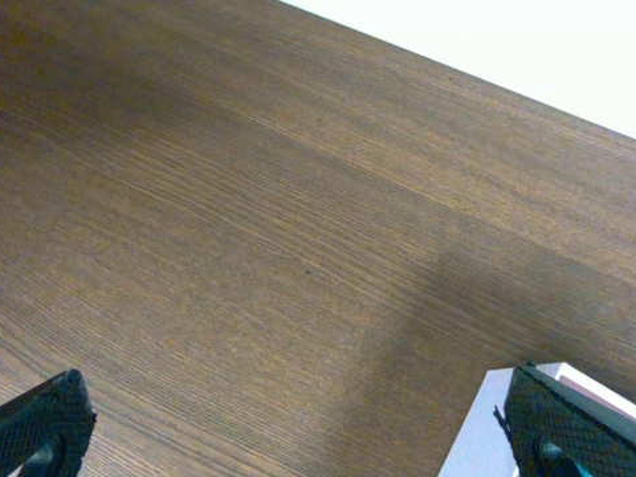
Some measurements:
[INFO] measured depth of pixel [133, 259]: 34.6 centimeters.
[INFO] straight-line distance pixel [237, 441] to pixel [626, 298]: 33.2 centimeters.
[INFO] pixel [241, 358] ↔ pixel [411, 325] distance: 13.5 centimeters.
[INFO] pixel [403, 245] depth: 36.6 centimeters.
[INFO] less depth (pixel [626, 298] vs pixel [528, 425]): Pixel [528, 425].
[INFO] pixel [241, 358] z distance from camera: 32.4 centimeters.
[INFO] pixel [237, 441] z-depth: 30.2 centimeters.
